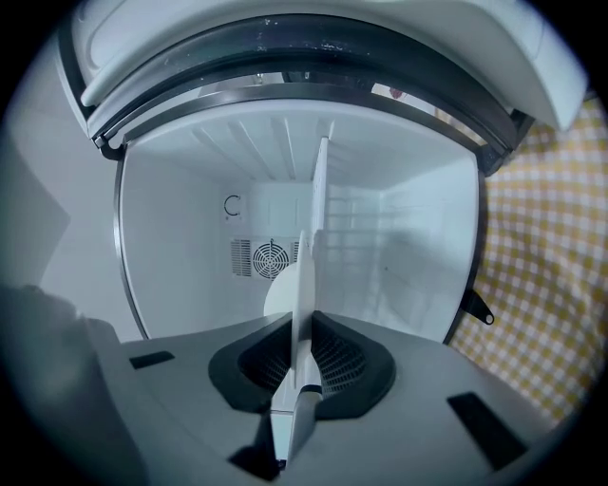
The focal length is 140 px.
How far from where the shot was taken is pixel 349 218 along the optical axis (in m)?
0.304

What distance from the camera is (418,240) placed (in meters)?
0.196

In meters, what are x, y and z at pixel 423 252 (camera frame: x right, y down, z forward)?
(0.184, 0.015, 0.185)

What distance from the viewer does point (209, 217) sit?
273 millimetres

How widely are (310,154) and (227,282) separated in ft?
1.096

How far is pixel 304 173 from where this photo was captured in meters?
0.233

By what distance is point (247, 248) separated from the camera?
0.315 metres

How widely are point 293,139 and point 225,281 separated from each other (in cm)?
34.0

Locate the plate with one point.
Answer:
(306, 285)

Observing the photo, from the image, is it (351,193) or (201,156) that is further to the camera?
(351,193)

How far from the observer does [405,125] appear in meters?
0.087

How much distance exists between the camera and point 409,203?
0.211 metres

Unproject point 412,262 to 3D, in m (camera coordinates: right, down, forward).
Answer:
(0.183, 0.033, 0.207)

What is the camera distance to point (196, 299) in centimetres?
24.1

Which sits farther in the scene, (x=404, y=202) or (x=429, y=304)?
(x=404, y=202)

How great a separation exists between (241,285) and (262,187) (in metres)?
0.236

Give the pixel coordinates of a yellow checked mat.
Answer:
[542, 236]

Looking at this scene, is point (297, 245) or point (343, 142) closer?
point (343, 142)

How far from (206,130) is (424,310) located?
0.355m
